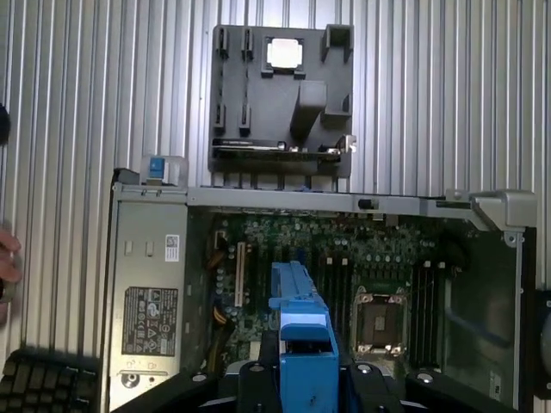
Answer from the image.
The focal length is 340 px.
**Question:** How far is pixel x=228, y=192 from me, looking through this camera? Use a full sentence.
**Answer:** Pixel x=228, y=192 is at a depth of 319 mm.

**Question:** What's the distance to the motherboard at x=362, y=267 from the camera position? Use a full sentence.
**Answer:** The z-distance from the camera to the motherboard at x=362, y=267 is 470 mm.

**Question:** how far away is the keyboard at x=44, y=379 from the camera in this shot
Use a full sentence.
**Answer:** Relative to the camera, the keyboard at x=44, y=379 sits at a depth of 445 mm.

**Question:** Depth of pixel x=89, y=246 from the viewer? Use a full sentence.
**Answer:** The distance between the lens and pixel x=89, y=246 is 481 mm.

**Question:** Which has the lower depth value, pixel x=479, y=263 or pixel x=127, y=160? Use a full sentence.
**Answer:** Comparing how far pixel x=479, y=263 and pixel x=127, y=160 are from the camera, the nearer is pixel x=479, y=263.

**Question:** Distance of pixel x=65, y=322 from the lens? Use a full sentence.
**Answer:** The range from the camera to pixel x=65, y=322 is 479 mm.

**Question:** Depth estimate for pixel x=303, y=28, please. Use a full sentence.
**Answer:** Pixel x=303, y=28 is at a depth of 492 mm.

